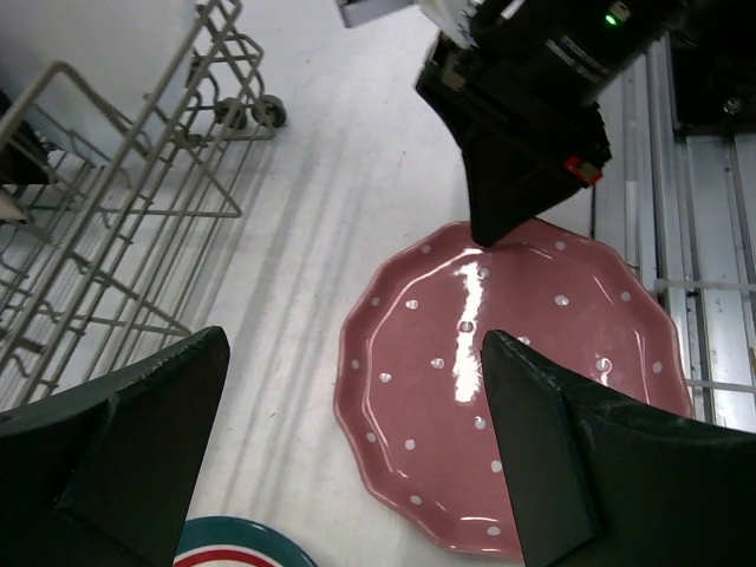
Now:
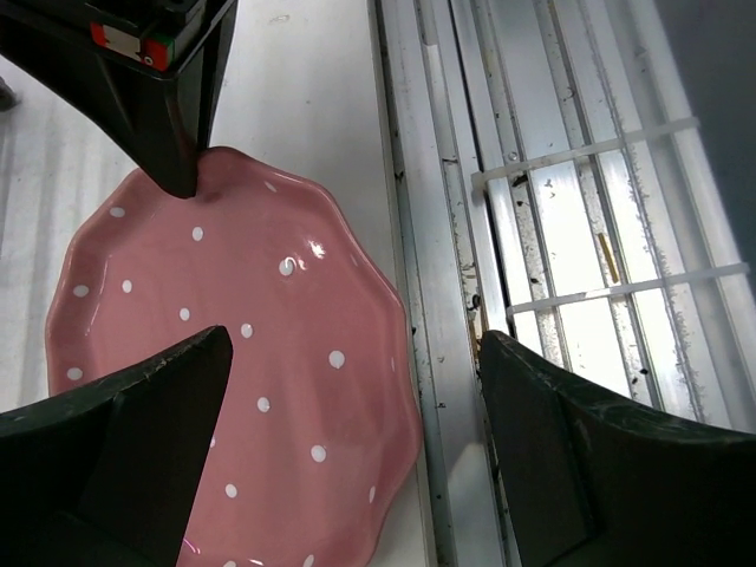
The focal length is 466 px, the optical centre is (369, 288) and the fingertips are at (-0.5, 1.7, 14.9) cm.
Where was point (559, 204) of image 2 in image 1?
[724, 318]
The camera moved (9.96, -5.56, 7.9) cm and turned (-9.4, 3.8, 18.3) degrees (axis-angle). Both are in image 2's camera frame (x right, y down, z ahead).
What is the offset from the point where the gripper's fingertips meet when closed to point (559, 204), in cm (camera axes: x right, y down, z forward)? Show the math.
In image 1: (724, 318)
Lens distortion: small
With the camera's turn undone = (724, 318) rotated by (9.4, -3.8, -18.3) degrees = (665, 137)
Parallax in x = 665 − 559 = 106 px
Pixels from centre = 665 − 369 = 296 px
Depth = (focal length × move right − pixels from centre × move ahead) / parallax = (466 × 9.96 − 296 × 7.9) / 106 = (4641.36 − 2338.4) / 106 = 2302.96 / 106 = 21.7 cm
Right of the camera = (x − centre x) × depth / focal length = (559 − 369) × 21.7 / 466 = 8.8 cm
Down from the camera = (y − centre y) × depth / focal length = (204 − 288) × 21.7 / 466 = -3.9 cm
Offset = (right, down, depth) − fingertips = (8.8, -3.9, 21.7) − (-0.5, 1.7, 14.9) = (9.3, -5.6, 6.8) cm
Between the fingers? no
